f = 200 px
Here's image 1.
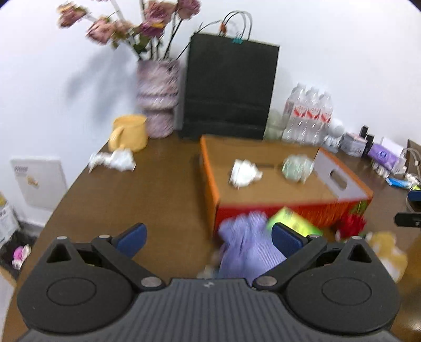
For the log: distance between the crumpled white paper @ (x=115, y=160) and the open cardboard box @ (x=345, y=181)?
~21.1 inches

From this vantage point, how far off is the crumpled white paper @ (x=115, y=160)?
~16.4 inches

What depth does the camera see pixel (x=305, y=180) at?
~16.9 inches

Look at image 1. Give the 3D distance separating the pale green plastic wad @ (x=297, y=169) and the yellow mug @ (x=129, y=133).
~16.5 inches

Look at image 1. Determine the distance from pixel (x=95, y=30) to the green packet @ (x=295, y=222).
~20.6 inches

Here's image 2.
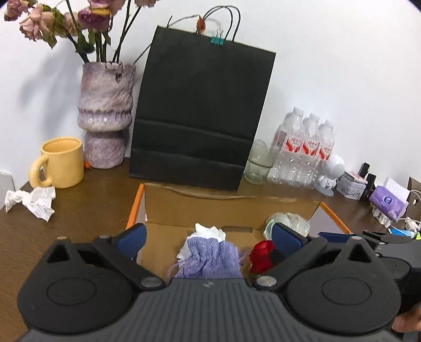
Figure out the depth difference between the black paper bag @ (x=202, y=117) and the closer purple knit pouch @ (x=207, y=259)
~7.2 inches

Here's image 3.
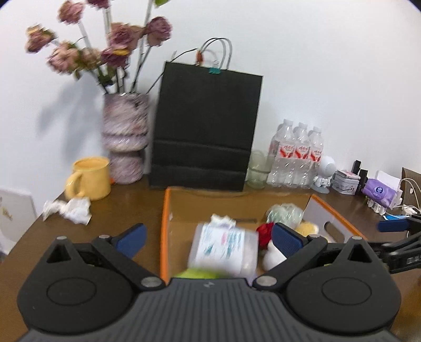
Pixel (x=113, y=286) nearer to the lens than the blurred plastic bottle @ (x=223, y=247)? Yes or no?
yes

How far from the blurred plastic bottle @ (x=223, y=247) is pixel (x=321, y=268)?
~7.1 inches

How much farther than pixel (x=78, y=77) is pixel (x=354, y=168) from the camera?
~14.8 inches

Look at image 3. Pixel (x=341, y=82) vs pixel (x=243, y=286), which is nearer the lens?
pixel (x=243, y=286)

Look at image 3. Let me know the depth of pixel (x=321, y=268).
~2.4 inches

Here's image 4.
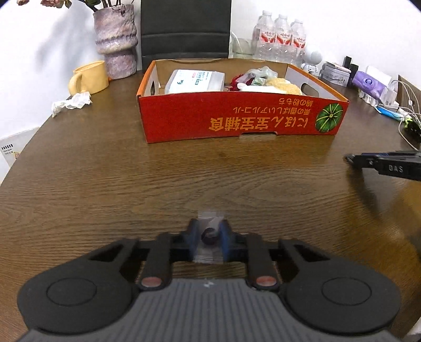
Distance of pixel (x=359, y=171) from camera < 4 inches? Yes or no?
no

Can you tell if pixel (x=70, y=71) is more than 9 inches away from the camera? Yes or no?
yes

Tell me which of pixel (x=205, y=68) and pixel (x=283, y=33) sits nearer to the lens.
pixel (x=205, y=68)

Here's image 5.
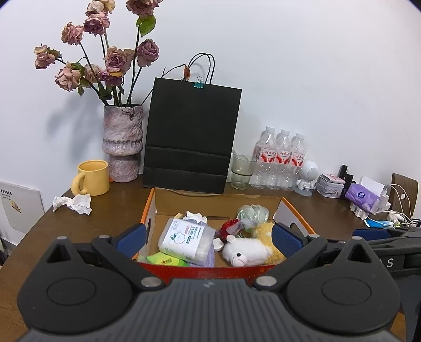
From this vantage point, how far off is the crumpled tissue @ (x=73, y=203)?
~15.8 inches

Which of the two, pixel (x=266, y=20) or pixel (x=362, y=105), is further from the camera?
pixel (x=362, y=105)

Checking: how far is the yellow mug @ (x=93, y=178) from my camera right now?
~18.3 inches

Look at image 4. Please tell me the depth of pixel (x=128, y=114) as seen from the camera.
~12.8 inches

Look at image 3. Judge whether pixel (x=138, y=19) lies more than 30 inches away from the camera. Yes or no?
no

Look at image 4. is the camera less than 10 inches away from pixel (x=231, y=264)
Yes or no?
yes

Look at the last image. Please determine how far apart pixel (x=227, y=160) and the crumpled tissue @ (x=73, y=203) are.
~17.5 inches

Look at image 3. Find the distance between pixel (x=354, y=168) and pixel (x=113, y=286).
~37.1 inches

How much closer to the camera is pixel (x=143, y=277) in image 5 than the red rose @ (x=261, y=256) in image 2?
6.6 inches

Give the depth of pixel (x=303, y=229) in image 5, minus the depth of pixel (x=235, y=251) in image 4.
11.3 inches

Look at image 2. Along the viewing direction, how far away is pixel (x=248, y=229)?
~13.0 inches

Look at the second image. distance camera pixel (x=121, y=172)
~16.5 inches

